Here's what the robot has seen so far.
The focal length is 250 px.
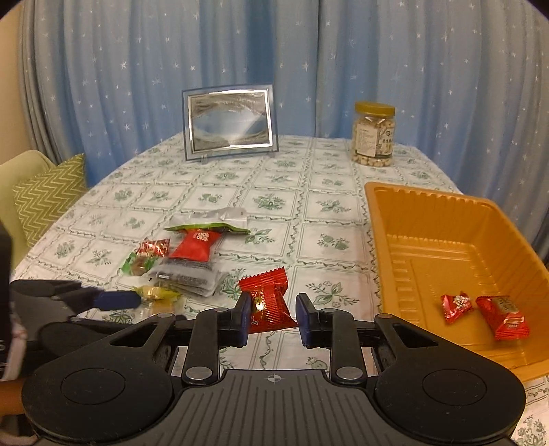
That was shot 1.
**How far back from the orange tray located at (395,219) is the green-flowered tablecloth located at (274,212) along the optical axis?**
The green-flowered tablecloth located at (274,212) is farther by 6.6 cm.

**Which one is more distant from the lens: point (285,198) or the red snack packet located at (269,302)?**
Farther: point (285,198)

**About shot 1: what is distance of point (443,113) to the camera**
Close to 70.4 cm.

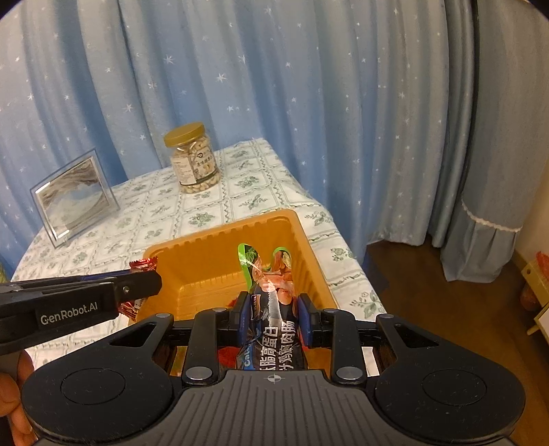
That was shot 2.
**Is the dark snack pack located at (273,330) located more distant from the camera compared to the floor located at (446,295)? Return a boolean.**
False

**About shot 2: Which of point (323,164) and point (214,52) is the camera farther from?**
Farther: point (323,164)

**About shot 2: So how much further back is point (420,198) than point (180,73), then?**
Around 45.3 cm, I think.

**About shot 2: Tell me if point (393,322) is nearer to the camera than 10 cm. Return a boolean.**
True

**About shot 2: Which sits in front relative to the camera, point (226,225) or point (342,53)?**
Looks like point (226,225).

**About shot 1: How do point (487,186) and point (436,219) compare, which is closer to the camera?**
The closer one is point (436,219).

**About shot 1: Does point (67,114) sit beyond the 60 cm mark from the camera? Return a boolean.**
True

